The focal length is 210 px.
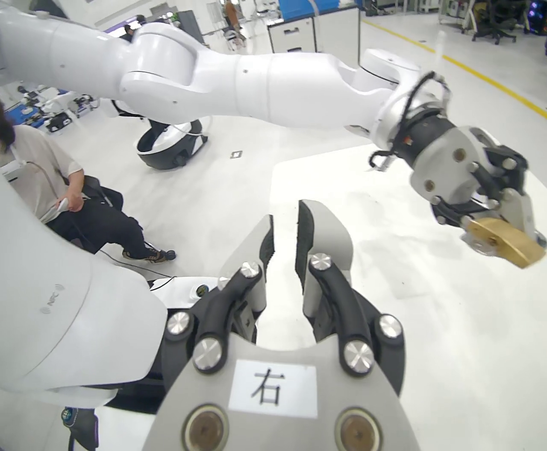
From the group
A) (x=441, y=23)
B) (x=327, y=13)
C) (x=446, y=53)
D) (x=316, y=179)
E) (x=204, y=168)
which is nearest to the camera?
(x=316, y=179)

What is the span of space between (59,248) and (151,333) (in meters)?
0.222

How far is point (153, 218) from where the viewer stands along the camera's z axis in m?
1.775

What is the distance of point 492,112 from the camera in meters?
1.727

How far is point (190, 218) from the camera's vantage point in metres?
1.630

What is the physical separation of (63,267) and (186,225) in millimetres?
1380

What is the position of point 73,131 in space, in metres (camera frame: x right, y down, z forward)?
(-4.175, -1.729, 3.823)

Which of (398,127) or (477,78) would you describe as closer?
(398,127)

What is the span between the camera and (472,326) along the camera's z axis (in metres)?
0.264

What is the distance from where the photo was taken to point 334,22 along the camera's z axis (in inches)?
60.93

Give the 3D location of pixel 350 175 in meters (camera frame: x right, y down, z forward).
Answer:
(0.196, -0.103, 0.527)

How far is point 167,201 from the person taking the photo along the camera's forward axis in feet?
6.163

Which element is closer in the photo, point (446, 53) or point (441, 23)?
point (446, 53)

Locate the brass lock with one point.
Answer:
(504, 243)

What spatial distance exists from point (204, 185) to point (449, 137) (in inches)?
75.57

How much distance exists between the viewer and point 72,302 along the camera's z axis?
0.263 m

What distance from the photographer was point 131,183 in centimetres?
237.6

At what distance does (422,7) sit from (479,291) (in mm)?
7057
